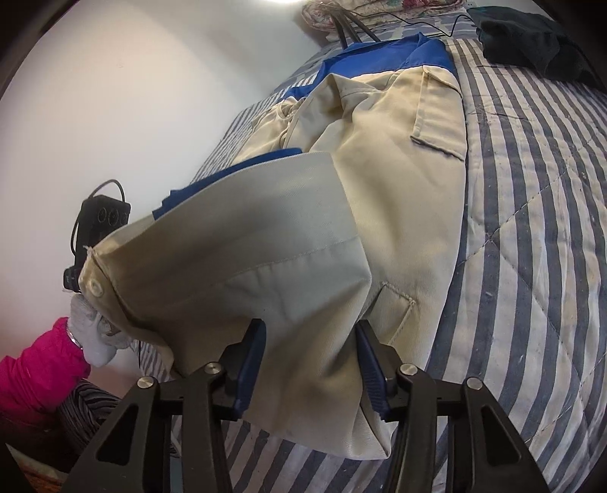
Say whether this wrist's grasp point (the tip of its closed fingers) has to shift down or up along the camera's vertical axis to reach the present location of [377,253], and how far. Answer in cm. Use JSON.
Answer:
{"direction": "up", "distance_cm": 4.3}

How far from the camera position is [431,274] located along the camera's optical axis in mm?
111

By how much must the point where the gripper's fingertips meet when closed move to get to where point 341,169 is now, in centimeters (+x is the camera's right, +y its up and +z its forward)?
(2.8, 11.1, 4.4)

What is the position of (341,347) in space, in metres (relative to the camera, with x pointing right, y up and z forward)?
(0.018, -0.041, 0.109)

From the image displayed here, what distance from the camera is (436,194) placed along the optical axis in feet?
0.408

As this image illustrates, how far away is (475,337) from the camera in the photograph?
0.092m

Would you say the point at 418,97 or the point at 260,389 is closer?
the point at 260,389

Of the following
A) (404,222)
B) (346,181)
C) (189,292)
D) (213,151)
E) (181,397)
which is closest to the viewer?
(181,397)

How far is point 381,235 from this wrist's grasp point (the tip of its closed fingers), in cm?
7.0

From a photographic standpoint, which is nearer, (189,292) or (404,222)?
(189,292)

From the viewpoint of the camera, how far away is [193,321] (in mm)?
109

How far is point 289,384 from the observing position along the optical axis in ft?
0.377

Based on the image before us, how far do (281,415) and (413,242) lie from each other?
4.93 inches

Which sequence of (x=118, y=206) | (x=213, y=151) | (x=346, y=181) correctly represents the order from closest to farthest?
1. (x=346, y=181)
2. (x=118, y=206)
3. (x=213, y=151)

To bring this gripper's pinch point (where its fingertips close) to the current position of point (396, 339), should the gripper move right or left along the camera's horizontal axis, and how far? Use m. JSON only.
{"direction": "right", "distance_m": 0.045}

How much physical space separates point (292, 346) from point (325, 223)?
0.064m

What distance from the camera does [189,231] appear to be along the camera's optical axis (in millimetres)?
88

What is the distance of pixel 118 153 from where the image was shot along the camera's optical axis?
394mm

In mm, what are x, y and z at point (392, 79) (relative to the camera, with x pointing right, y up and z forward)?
(103, 217, 195)

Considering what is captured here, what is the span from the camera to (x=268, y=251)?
0.321ft

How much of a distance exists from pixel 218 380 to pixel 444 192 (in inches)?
6.11

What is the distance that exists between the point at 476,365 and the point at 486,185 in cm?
11.6

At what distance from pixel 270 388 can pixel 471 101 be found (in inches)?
12.16

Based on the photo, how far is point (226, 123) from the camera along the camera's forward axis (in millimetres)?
590

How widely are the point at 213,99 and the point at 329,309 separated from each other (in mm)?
732

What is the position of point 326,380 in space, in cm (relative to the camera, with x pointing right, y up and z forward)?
(1.1, -5.7, 10.5)

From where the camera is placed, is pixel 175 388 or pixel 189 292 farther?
pixel 189 292
